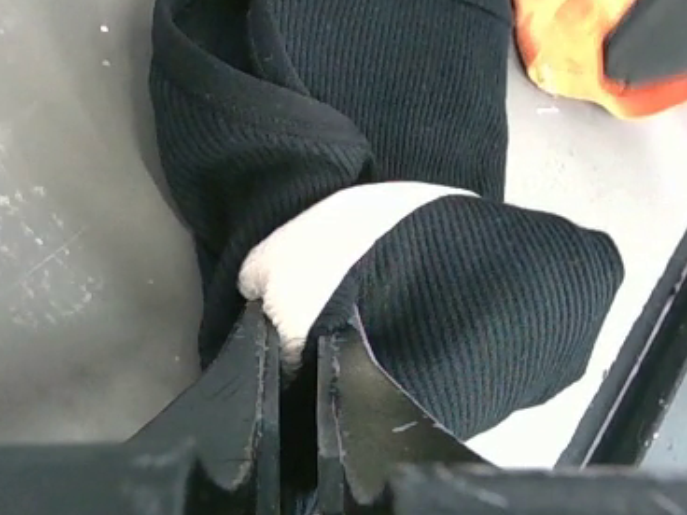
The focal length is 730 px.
Question: Estimate the true distance between the surface at (357, 92) and the surface at (609, 292). Measure in inches.
Answer: Roughly 2.8 in in a straight line.

Question: What's the distance to the surface at (536, 165) from the camera position in inches?
Answer: Looks like 9.1 in.

Question: Is the surface at (609, 292) at less than 3 in from the camera? Answer yes or no.
Answer: No.

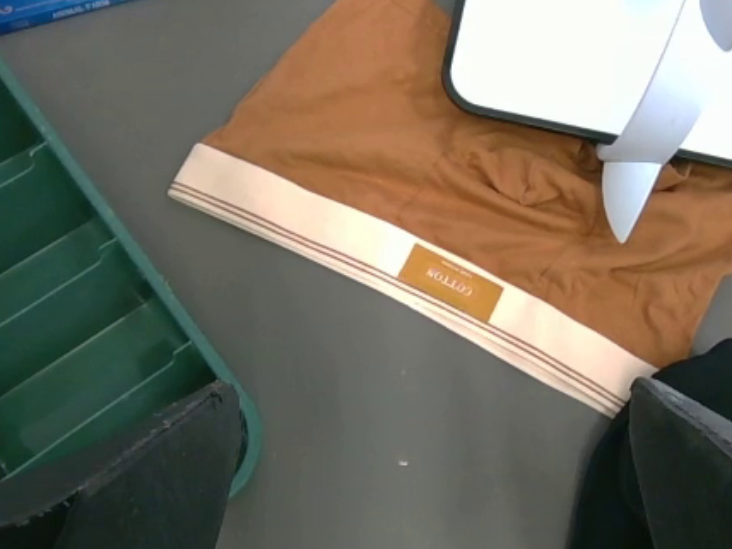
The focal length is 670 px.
Question: Estimate the true distance between the surface at (267, 163) and the surface at (158, 161). Measure in inches.
Answer: Roughly 2.6 in in a straight line.

Question: What's the distance to the surface at (158, 161) from the camera position in inches?
Answer: Looks like 16.2 in.

Question: Is the surface at (727, 366) at less than 30 in from the camera? Answer yes or no.
Answer: Yes.

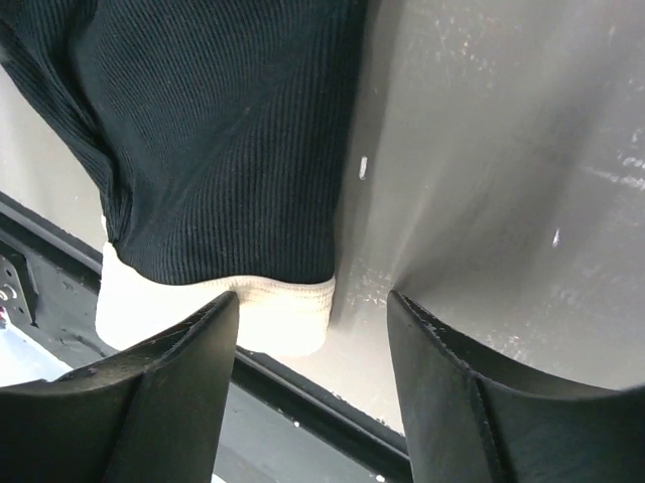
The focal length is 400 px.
Question: Estimate the true distance between the surface at (502, 269) and the surface at (345, 75). Measure in inches.
Answer: Roughly 3.0 in in a straight line.

Question: What's the distance to the surface at (522, 218) from the camera position in inches?
Answer: Looks like 4.5 in.

Question: Is the surface at (131, 193) at less than 4 in from the camera? Answer yes or no.
Answer: No.

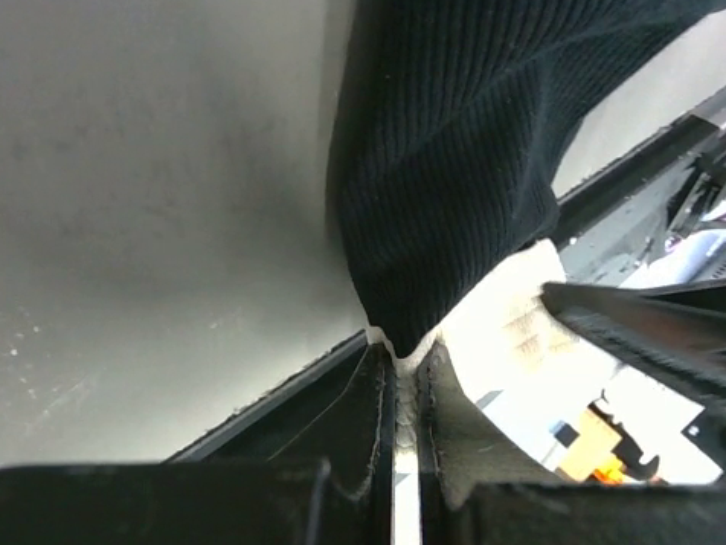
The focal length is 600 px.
Question: Estimate the true distance between the surface at (699, 220) and the surface at (597, 212). Measure in inches.
Answer: Roughly 6.8 in in a straight line.

Question: What's the distance to the surface at (438, 440) from the camera position in inches?
Answer: Looks like 3.3 in.

Question: Is the surface at (455, 429) at less than 6.1 in from the camera? Answer yes or no.
Answer: Yes.

